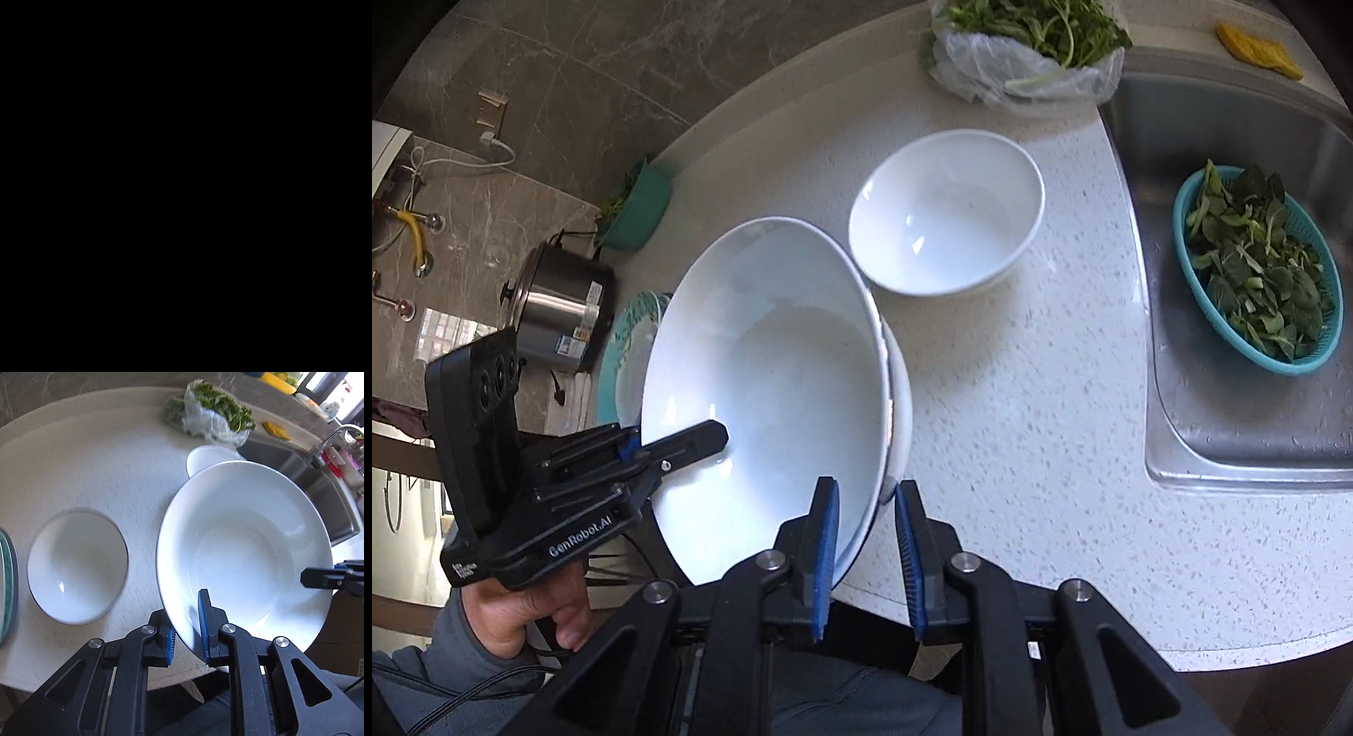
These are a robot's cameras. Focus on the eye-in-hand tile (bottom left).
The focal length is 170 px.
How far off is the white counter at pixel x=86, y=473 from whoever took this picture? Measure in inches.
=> approx. 8.6 in
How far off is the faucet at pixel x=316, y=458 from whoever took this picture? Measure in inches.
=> approx. 18.0 in
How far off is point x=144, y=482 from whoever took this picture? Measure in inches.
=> approx. 9.1 in
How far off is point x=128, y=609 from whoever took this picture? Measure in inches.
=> approx. 6.9 in
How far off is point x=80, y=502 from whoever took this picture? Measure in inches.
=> approx. 7.9 in
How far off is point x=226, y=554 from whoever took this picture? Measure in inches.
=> approx. 5.1 in
